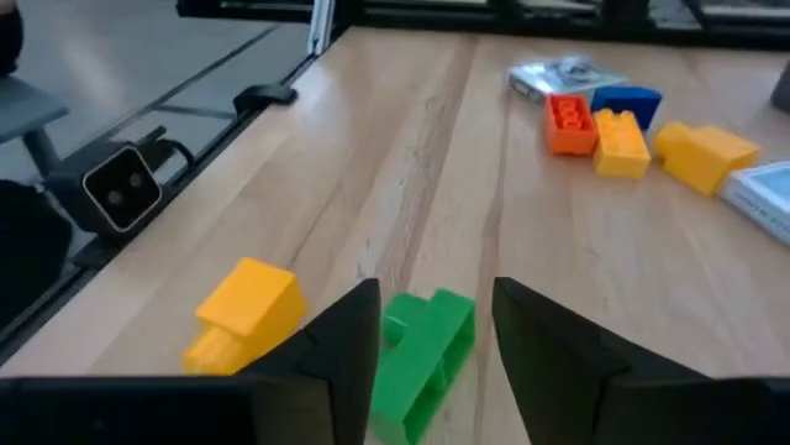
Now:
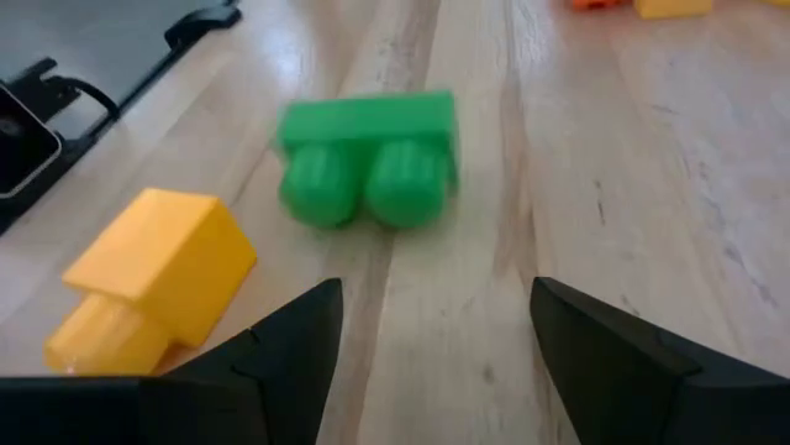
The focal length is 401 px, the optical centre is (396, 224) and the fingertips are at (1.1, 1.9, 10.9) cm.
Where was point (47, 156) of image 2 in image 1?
[151, 203]
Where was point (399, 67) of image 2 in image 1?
[417, 175]
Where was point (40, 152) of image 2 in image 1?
[148, 200]
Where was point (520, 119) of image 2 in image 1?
[496, 244]
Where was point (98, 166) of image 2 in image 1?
[182, 213]
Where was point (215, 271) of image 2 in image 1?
[283, 319]
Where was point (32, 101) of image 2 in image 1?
[148, 160]
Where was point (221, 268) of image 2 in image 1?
[286, 317]
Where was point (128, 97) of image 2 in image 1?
[203, 155]
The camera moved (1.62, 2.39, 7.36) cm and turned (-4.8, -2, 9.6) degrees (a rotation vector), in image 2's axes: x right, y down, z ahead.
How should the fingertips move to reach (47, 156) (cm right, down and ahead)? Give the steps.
Same point in image 1: (151, 203)
Lens distortion: small
Without the rotation = (151, 203) rotated by (4.8, 2, -9.6) degrees = (166, 210)
Disparity in x = 166 − 47 = 119 px
Pixels from centre = 166 − 396 = -230 px
Depth = (focal length × move right − pixels from centre × move ahead) ÷ disparity = (401 × 1.62 − (-230) × 7.36) ÷ 119 = (649.62 − (-1692.8)) ÷ 119 = 2342.42 ÷ 119 = 19.7 cm
Right of the camera ≈ -17.4 cm
Down from the camera ≈ -3.4 cm
Offset = (right, down, depth) − fingertips = (-17.4, -3.4, 19.7) − (1.1, 1.9, 10.9) = (-18.5, -5.3, 8.8) cm
Is that point where the fingertips would close? no
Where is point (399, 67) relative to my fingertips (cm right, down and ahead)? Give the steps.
Same point in image 1: (417, 175)
Lens distortion: small
Without the rotation = (417, 175) rotated by (4.8, 2, -9.6) degrees = (420, 136)
Disparity in y = 136 − 67 = 69 px
Pixels from centre = 136 − 224 = -88 px
Depth = (focal length × move down − pixels from centre × move ahead) ÷ disparity = (401 × 2.39 − (-88) × 7.36) ÷ 69 = (958.39 − (-647.68)) ÷ 69 = 1606.07 ÷ 69 = 23.3 cm
Right of the camera = (x − centre x) × depth ÷ focal length = (399 − 396) × 23.3 ÷ 401 = 0.2 cm
Down from the camera = (y − centre y) × depth ÷ focal length = (67 − 224) × 23.3 ÷ 401 = -9.1 cm
Offset = (right, down, depth) − fingertips = (0.2, -9.1, 23.3) − (1.1, 1.9, 10.9) = (-0.9, -11.0, 12.4) cm
Is that point where the fingertips would close? no
